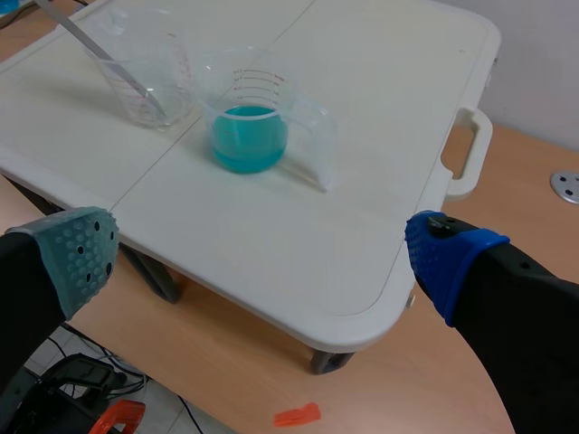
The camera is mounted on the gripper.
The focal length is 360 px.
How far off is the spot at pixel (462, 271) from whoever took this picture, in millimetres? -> It's about 87 millimetres away.
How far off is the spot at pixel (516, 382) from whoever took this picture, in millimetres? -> It's about 72 millimetres away.
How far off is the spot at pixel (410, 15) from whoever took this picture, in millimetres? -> It's about 553 millimetres away.
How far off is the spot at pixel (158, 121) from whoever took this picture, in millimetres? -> It's about 395 millimetres away.
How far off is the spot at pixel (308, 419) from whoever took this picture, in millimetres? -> It's about 469 millimetres away.
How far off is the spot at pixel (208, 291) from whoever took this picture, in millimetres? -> It's about 537 millimetres away.
